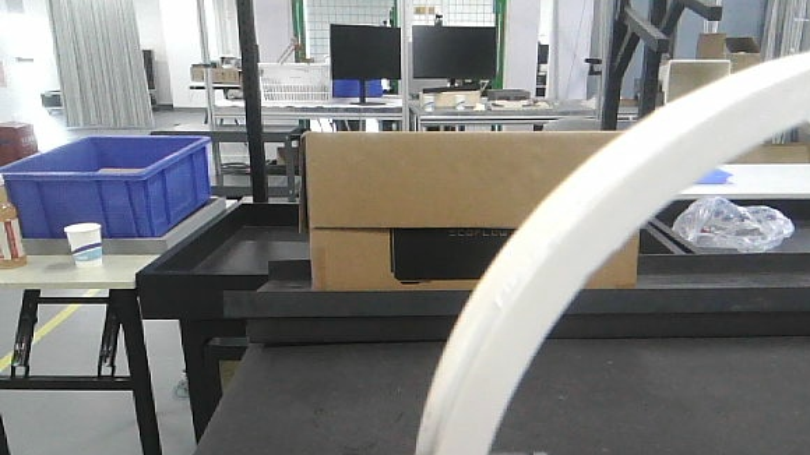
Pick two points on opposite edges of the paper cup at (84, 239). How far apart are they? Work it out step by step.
Real size ≈ 8.4 cm
Opposite edges: (81, 224), (90, 266)
Size in the image = sqrt((90 - 81)^2 + (266 - 224)^2) = 43 px
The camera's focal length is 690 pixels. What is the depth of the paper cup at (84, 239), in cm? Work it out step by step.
Depth = focal length * real size / size in the image = 690 * 8.4 / 43 = 134.8 cm
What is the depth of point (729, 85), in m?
0.087
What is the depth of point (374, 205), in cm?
91.5
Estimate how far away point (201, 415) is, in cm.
147.3
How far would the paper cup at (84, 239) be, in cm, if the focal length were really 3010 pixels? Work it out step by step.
Depth = focal length * real size / size in the image = 3010 * 8.4 / 43 = 588.0 cm
